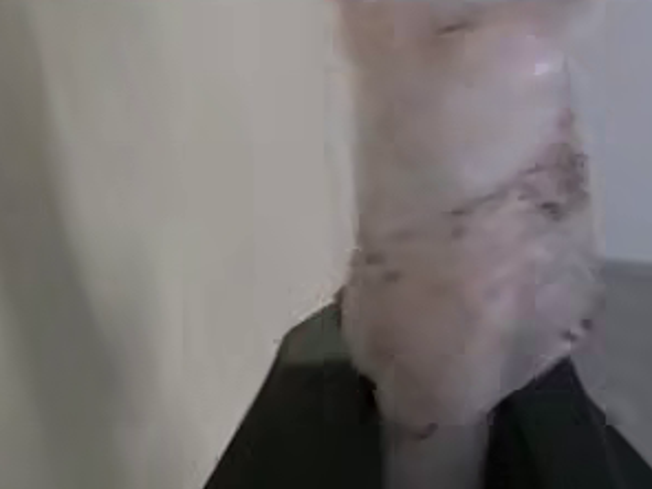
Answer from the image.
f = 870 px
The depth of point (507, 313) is 2.5 inches.
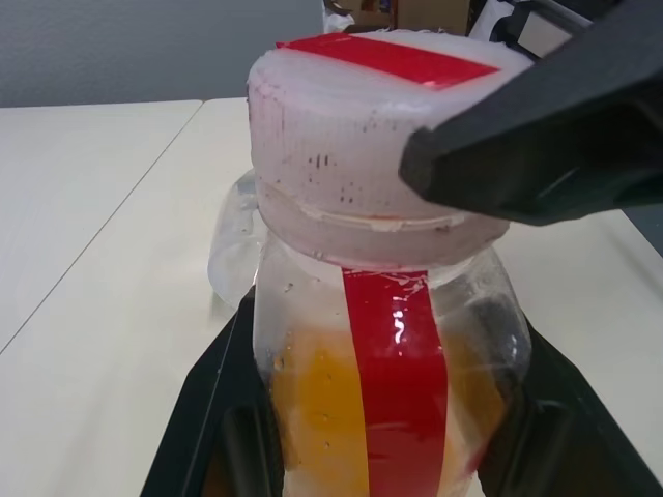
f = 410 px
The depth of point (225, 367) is 2.5 inches.
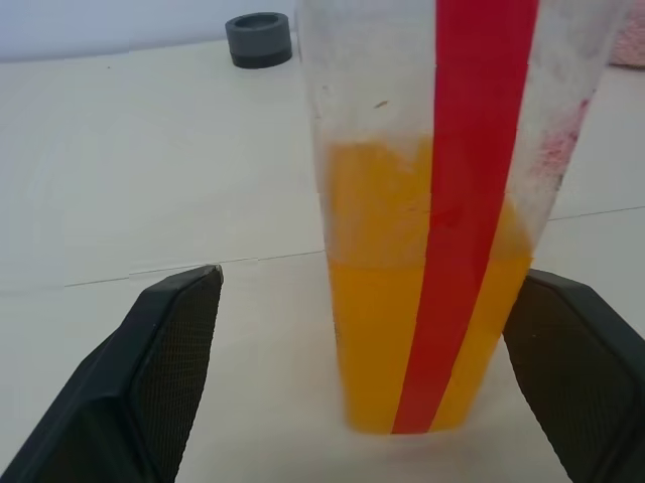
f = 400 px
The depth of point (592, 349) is 2.6 inches.
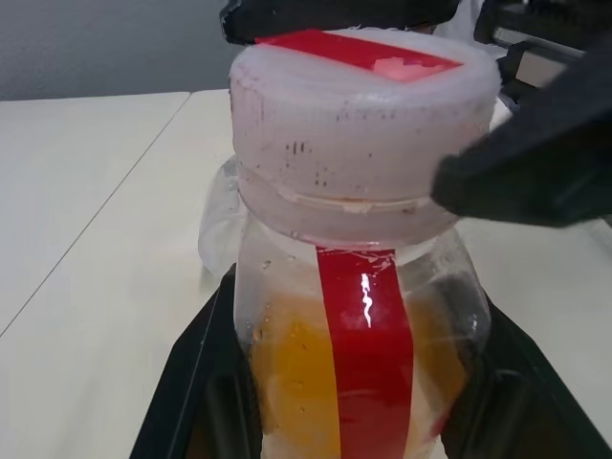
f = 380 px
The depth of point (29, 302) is 8.8 inches.
